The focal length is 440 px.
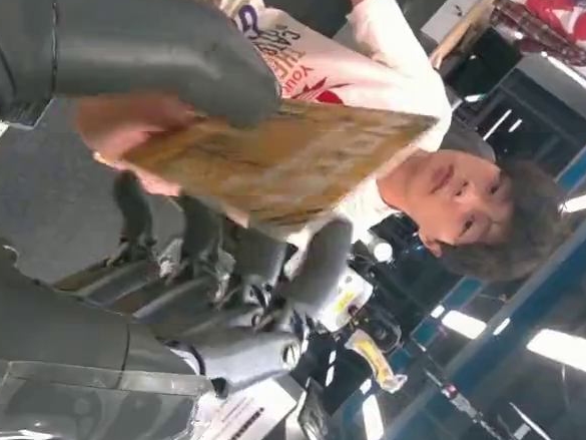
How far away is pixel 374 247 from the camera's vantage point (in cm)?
195.5

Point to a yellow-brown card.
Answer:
(283, 162)

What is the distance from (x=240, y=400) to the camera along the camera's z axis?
651.3 cm

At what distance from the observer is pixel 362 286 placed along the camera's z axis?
1901 mm

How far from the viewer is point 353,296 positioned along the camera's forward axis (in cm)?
189.7

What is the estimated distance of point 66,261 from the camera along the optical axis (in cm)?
234.1

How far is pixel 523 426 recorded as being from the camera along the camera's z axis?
5.635 feet
